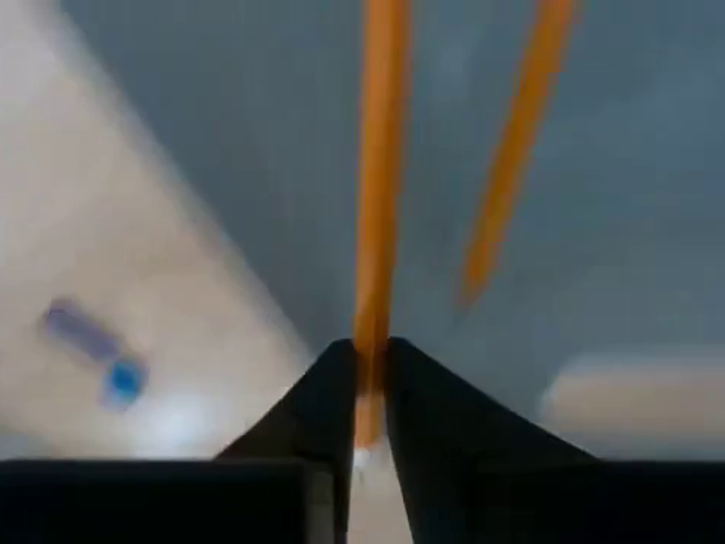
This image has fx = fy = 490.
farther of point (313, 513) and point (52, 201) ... Point (52, 201).
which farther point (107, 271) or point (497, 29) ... Point (107, 271).
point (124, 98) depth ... 0.177 metres.
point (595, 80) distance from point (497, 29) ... 0.028 metres.
